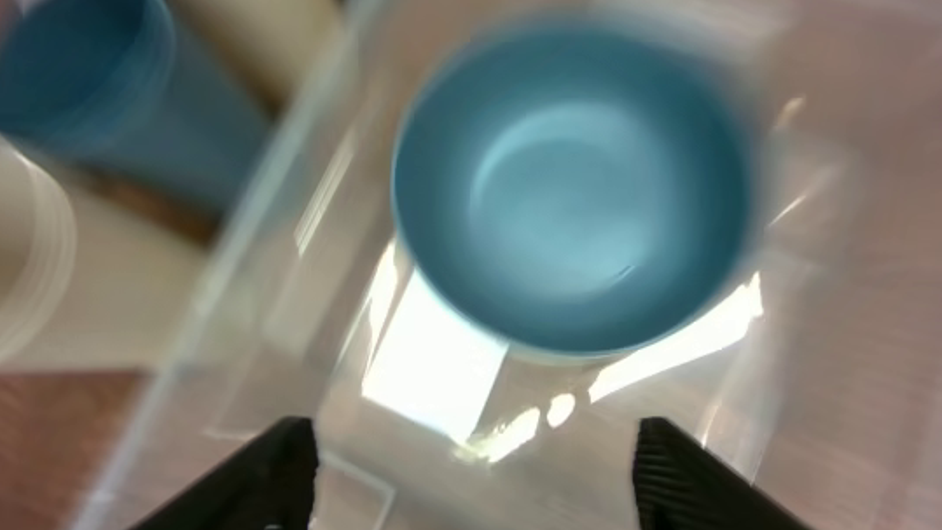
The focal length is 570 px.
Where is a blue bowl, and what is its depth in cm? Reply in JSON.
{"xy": [577, 172], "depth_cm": 33.4}
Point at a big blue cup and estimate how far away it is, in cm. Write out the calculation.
Position in the image: (126, 112)
Endpoints: (103, 171), (162, 3)
Apparent size = sqrt((162 - 103)**2 + (171 - 3)**2) = 178 px
Physical size ~ 7.7 cm
Depth = focal length * physical size / apparent size = 570 * 7.7 / 178 = 24.7 cm
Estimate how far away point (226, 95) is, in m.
0.283
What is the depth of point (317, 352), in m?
0.365
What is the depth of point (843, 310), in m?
0.325
